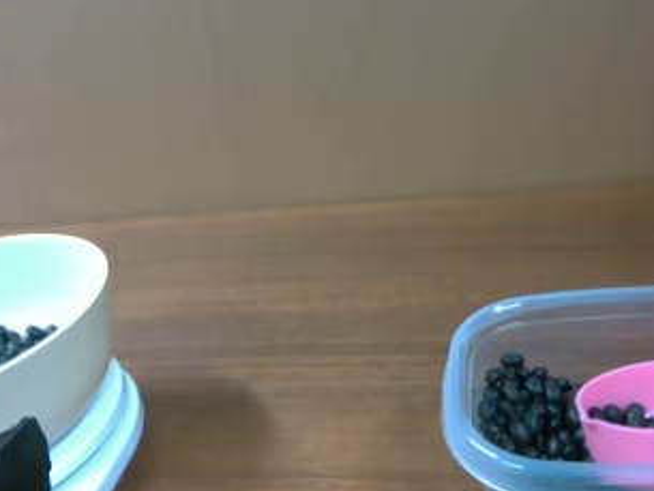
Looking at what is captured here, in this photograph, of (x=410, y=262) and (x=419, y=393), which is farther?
(x=410, y=262)

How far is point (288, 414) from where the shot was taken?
0.400 m

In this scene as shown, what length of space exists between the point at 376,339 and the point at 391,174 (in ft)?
0.729

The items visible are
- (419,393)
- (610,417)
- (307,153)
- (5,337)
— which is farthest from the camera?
(307,153)

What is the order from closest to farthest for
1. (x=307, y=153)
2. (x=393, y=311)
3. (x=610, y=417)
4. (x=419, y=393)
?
(x=610, y=417) → (x=419, y=393) → (x=393, y=311) → (x=307, y=153)

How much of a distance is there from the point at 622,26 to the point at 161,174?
433 mm

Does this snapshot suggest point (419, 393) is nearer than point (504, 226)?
Yes

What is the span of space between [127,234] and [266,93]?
0.617 feet

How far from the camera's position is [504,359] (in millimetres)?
327

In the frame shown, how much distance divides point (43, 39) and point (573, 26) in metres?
0.460

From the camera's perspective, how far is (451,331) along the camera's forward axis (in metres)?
0.442

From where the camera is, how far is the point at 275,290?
525 millimetres

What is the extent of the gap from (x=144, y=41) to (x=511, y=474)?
506 mm

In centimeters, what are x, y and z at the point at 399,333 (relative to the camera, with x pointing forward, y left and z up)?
(45.0, -4.8, -5.6)

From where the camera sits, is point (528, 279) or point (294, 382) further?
point (528, 279)

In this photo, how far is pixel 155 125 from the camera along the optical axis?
2.141 ft

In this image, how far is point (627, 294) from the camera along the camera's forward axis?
0.319 metres

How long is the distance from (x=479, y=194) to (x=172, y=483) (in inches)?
14.69

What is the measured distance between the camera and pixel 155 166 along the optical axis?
2.208 feet

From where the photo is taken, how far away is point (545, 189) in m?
0.602

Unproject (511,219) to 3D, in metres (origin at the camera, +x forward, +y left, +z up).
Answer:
(0.563, -0.153, 0.021)

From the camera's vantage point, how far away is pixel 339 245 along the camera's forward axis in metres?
0.576

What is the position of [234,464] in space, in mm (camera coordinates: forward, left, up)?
(374, 47, -114)
